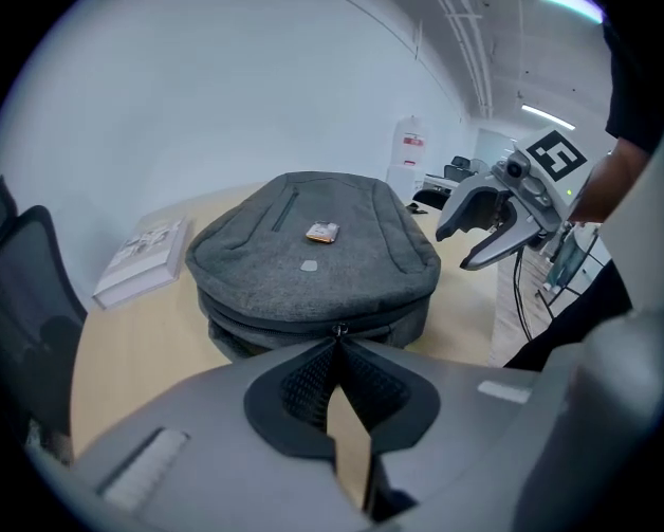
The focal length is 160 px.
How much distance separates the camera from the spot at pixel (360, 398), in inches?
About 3.2 inches from the camera.
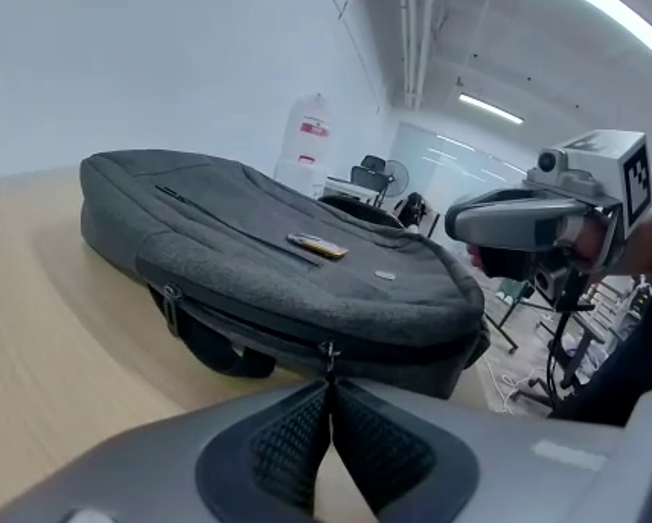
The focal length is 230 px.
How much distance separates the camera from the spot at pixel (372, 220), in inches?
About 34.3 inches from the camera.
